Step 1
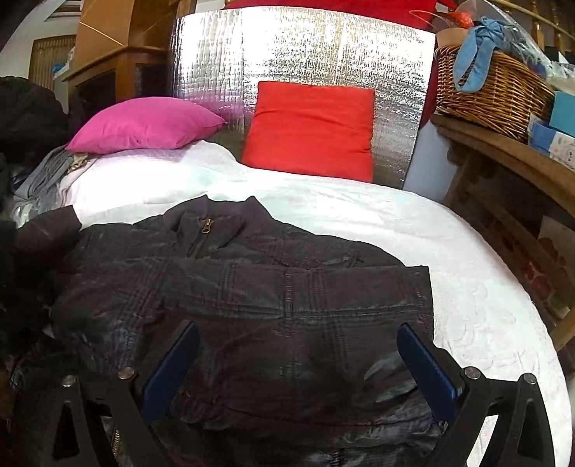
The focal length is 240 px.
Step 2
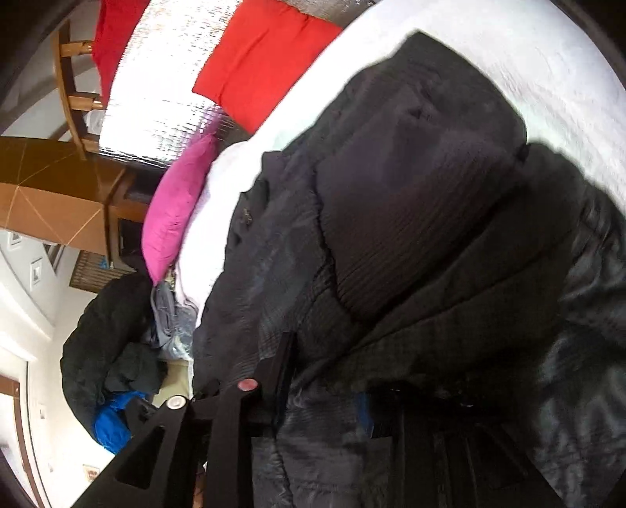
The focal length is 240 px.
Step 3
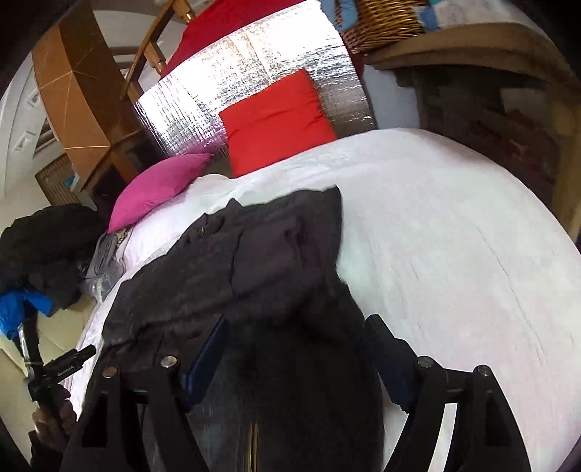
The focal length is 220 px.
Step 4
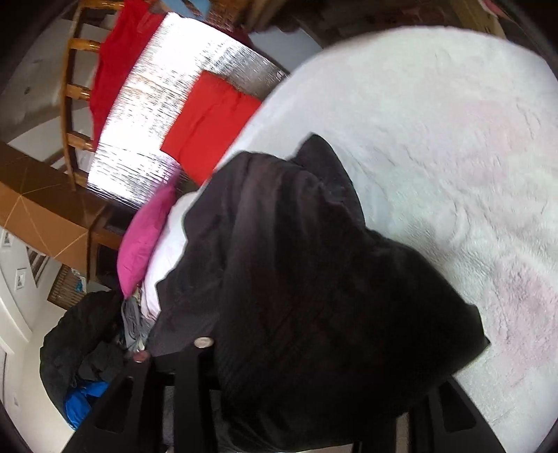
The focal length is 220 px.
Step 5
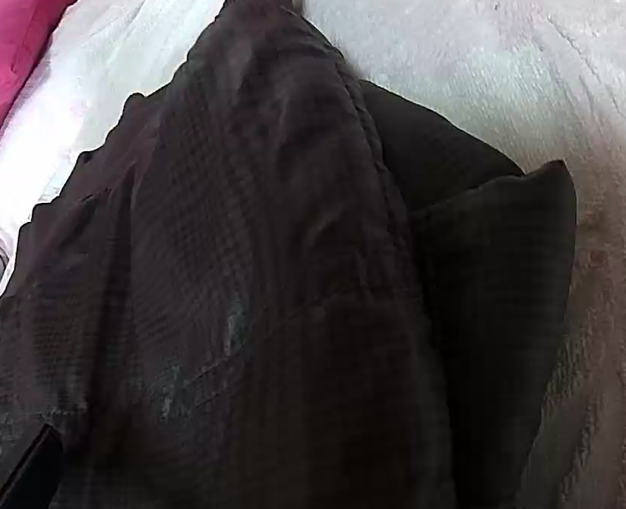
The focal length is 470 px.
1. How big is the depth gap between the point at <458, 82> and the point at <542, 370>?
56 millimetres
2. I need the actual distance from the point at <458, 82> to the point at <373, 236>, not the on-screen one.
79 millimetres
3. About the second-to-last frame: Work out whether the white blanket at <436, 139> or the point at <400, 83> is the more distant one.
the point at <400, 83>
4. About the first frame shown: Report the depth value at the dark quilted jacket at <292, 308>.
209 millimetres
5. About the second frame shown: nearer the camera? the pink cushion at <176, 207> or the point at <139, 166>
the pink cushion at <176, 207>
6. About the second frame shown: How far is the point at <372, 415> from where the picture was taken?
68 millimetres
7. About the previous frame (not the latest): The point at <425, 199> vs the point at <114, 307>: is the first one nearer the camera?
yes
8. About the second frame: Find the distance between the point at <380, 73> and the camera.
111 millimetres
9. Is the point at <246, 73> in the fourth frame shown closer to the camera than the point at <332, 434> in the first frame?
no
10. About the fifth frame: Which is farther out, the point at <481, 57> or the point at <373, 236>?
the point at <481, 57>
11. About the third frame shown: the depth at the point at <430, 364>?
65 millimetres
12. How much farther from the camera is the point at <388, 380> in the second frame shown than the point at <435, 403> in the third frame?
28 millimetres
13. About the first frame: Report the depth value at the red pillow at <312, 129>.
665 millimetres
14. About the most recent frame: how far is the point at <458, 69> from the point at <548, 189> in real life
70 millimetres
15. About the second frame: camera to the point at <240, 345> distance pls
190 millimetres
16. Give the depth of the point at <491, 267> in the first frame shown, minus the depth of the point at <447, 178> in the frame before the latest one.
226 millimetres
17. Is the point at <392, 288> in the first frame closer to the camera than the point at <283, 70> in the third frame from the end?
yes
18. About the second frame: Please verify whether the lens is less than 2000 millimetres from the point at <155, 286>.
yes
